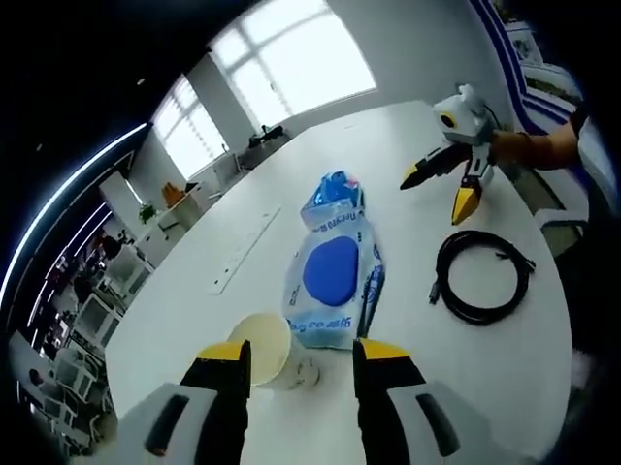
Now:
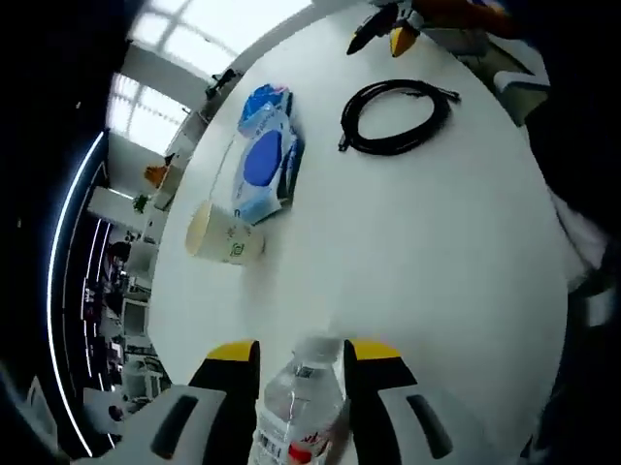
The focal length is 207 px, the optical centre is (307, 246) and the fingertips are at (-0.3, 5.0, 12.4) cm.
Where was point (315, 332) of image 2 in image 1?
out of view
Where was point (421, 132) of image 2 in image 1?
[508, 309]
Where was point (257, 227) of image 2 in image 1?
[310, 351]
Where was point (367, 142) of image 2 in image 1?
[461, 305]
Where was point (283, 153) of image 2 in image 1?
[361, 275]
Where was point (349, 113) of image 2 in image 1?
[442, 260]
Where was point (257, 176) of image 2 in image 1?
[324, 291]
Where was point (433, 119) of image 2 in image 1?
[516, 296]
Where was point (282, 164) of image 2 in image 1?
[363, 293]
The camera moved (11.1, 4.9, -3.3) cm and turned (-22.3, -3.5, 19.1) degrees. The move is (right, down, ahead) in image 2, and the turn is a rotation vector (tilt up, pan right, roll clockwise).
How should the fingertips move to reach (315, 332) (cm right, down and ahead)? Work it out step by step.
Match in image 1: out of view, so can't triangulate
Depth ≈ 17.8 cm
Right of the camera ≈ 0.8 cm
Down from the camera ≈ 8.0 cm
From the fingertips = (right, down, depth) - fingertips = (0.8, 8.0, 17.8) - (-0.3, 5.0, 12.4) = (1.1, 3.0, 5.4) cm
If I closed now, would that point be between the fingertips? no
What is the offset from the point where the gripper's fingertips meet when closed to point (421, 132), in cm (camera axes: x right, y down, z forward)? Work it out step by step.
Match in image 1: (508, 309)
Lens distortion: too large to triangulate
Depth ≈ 14.6 cm
Right of the camera ≈ 10.5 cm
Down from the camera ≈ -10.4 cm
From the fingertips = (right, down, depth) - fingertips = (10.5, -10.4, 14.6) - (-0.3, 5.0, 12.4) = (10.8, -15.4, 2.2) cm
If I closed now, would that point be between the fingertips? no
